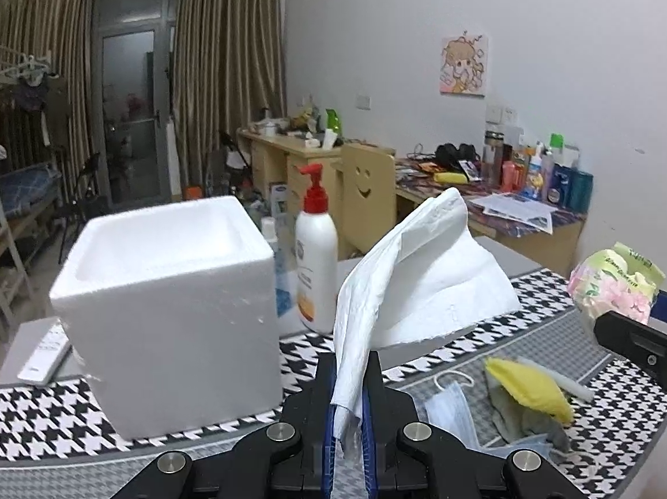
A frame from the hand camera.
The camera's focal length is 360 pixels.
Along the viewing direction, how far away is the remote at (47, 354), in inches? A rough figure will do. 12 in
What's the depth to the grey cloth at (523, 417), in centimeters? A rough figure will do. 29 cm
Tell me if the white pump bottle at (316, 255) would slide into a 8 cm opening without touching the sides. yep
